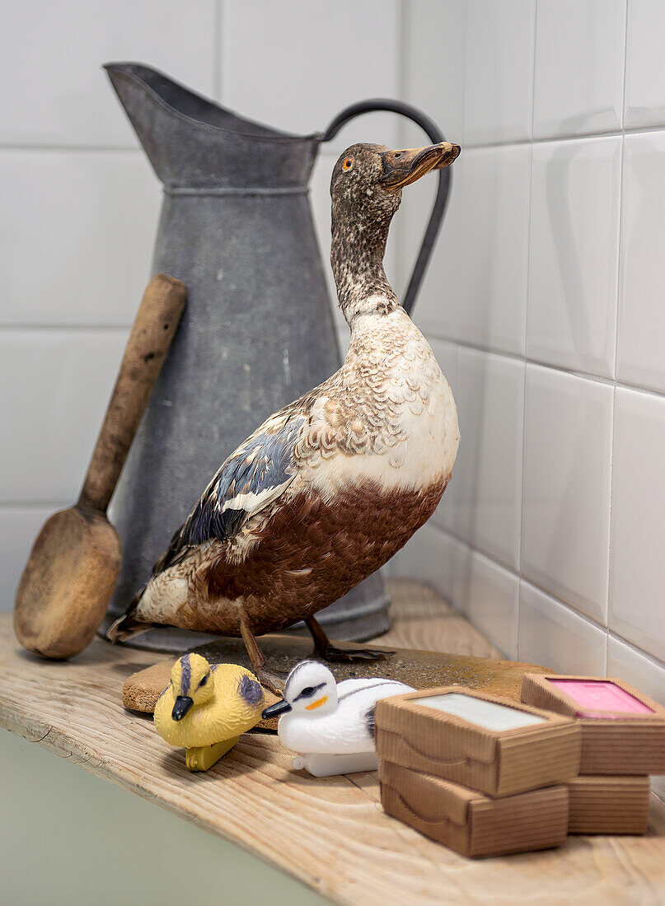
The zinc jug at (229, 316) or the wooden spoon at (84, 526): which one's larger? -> the zinc jug
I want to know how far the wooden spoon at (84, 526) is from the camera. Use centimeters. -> about 111.3 cm
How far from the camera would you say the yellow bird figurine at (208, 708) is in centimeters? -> about 90.6 cm
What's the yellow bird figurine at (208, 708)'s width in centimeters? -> about 6.1 cm
